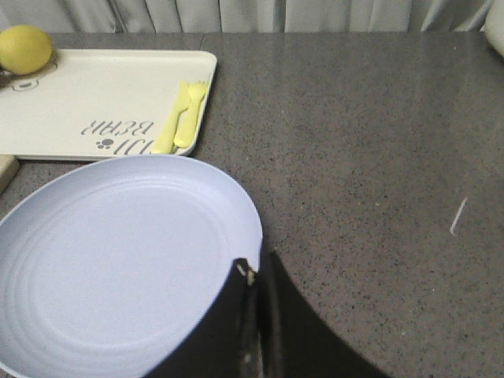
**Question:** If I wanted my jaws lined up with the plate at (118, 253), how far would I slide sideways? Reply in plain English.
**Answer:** Compared with the fingertips, the plate at (118, 253) sits off to the side by 12.0 cm left.

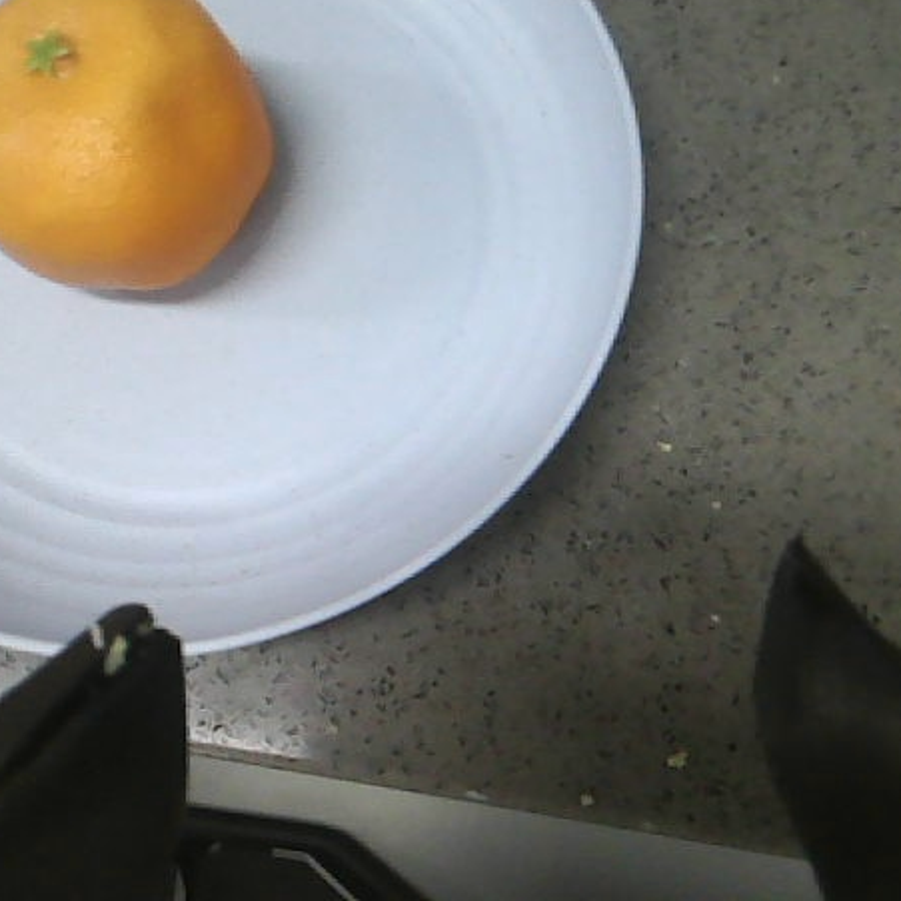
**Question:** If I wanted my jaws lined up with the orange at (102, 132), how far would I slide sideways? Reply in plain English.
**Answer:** Compared with the fingertips, the orange at (102, 132) sits off to the side by 7.6 cm left.

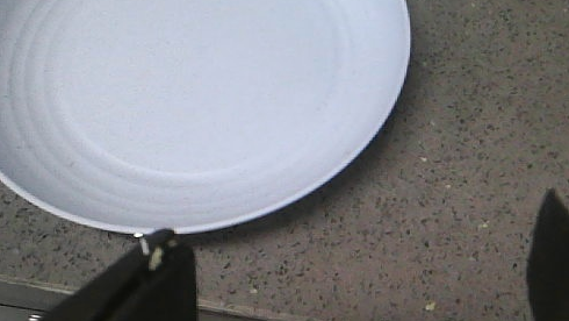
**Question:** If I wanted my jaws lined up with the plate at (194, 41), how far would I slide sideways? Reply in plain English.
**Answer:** Compared with the fingertips, the plate at (194, 41) sits off to the side by 9.1 cm left.

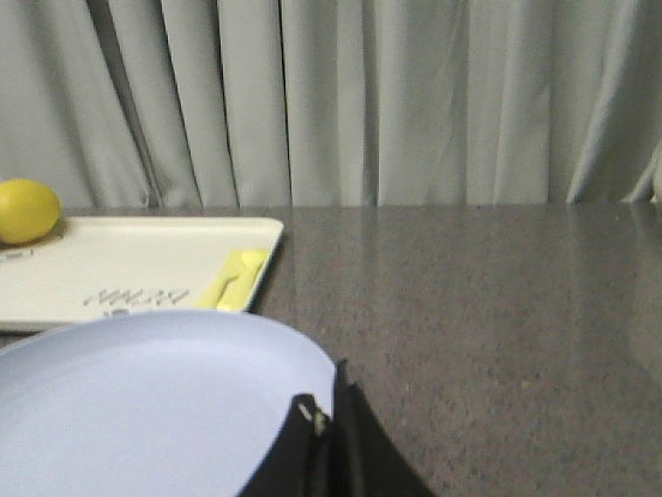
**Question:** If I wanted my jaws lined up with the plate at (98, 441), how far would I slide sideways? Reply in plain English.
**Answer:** Compared with the fingertips, the plate at (98, 441) sits off to the side by 12.3 cm left.

